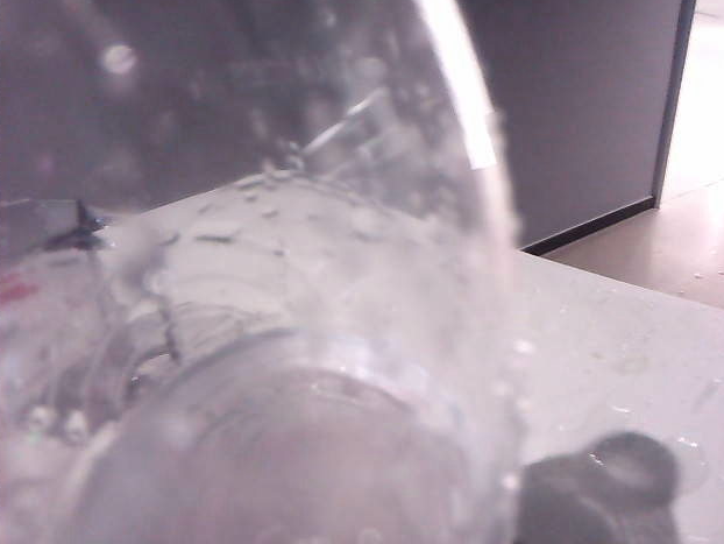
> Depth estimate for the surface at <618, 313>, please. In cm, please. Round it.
about 32 centimetres
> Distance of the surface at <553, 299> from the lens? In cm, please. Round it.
about 34 centimetres
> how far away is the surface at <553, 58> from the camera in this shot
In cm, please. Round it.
about 170 centimetres
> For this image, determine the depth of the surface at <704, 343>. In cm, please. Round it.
about 29 centimetres
